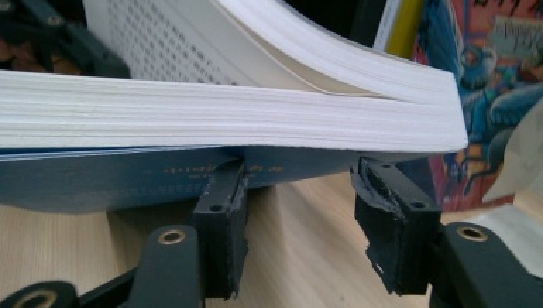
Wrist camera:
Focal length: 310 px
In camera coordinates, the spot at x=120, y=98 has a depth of 85 millimetres.
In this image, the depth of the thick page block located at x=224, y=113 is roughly 100 millimetres.
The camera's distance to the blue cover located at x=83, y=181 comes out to 128 millimetres.
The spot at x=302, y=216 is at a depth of 296 millimetres.
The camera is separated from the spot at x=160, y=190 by 166 millimetres.
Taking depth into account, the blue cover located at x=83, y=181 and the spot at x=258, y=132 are 81 millimetres apart.
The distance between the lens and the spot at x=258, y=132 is 102 millimetres.
